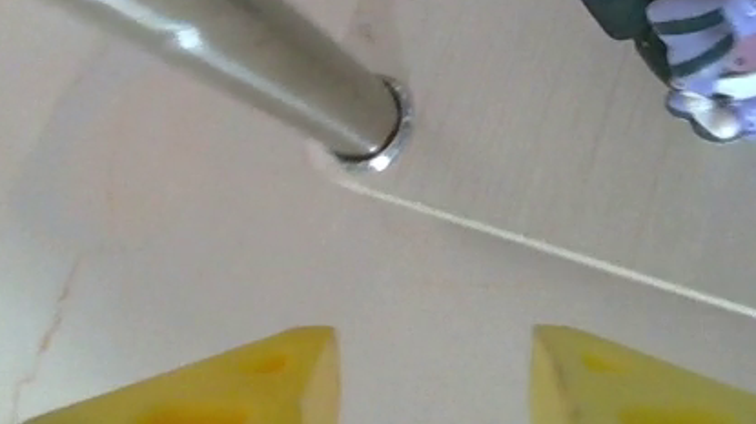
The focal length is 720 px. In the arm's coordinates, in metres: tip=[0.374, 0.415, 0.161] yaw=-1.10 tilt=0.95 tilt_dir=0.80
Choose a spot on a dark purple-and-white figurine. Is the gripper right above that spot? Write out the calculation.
Dark purple-and-white figurine: pixel (747, 19)
Where the gripper would land: (584, 388)
Offset right in the picture ≈ 0.047 m
Offset up in the picture ≈ 0.057 m
Picture right, in the arm's axes = (cos(yaw), sin(yaw)) = (cos(-1.10), sin(-1.10)) = (0.454, -0.891)
Picture up, in the arm's axes = (-sin(yaw), cos(yaw)) = (0.891, 0.454)
Move = offset right * picture right + offset up * picture up = 0.047 * (0.454, -0.891) + 0.057 * (0.891, 0.454) = (0.072, -0.016) m
New position = tip + move = (0.374, 0.415) + (0.072, -0.016) = (0.446, 0.399) m
Distance to move = sqrt(0.072^2 + (-0.016)^2) = 0.074 m
Lined up (within 0.02 m)? 0.074 >= 0.02, so no
